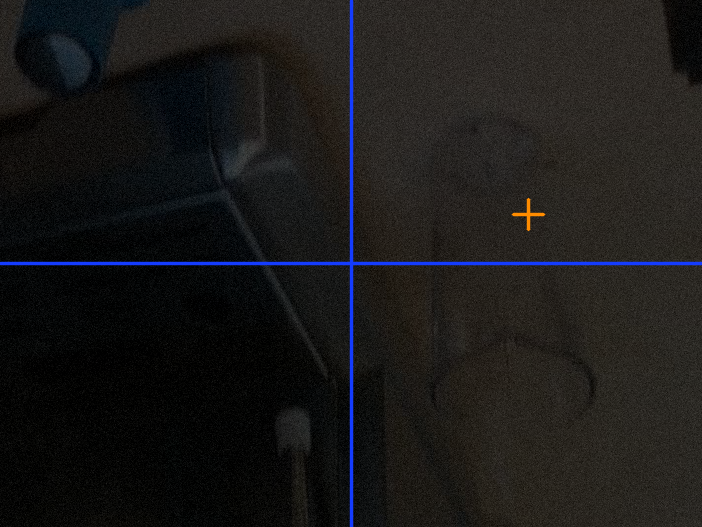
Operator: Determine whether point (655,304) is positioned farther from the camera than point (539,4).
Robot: yes
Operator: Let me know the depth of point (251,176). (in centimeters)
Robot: 38.7 centimeters
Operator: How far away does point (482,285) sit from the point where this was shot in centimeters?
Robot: 38.2 centimeters
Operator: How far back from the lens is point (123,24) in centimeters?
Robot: 41.0 centimeters
